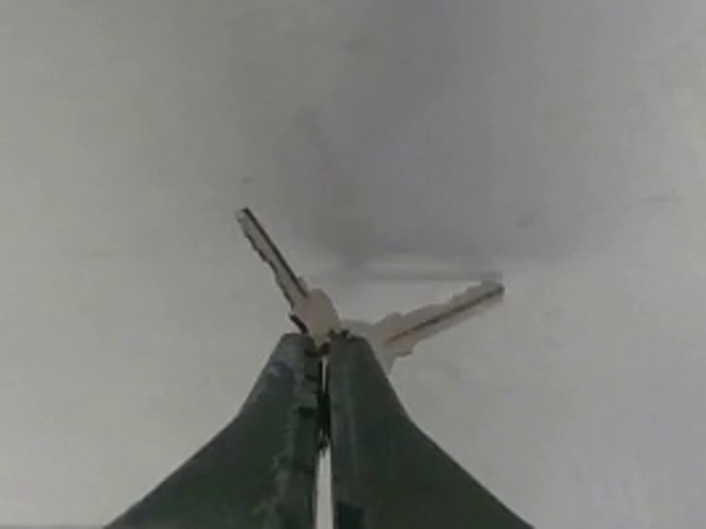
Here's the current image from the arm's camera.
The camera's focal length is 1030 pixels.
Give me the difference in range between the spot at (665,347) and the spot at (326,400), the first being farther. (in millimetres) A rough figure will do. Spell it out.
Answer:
forty-six millimetres
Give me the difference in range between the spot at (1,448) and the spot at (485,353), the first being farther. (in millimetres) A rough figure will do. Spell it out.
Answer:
twenty-six millimetres
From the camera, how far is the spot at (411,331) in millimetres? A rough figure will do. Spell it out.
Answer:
one hundred seventy-one millimetres
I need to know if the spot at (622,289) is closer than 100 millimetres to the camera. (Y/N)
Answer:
N
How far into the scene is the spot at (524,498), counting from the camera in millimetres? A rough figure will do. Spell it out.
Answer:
one hundred eighty-four millimetres
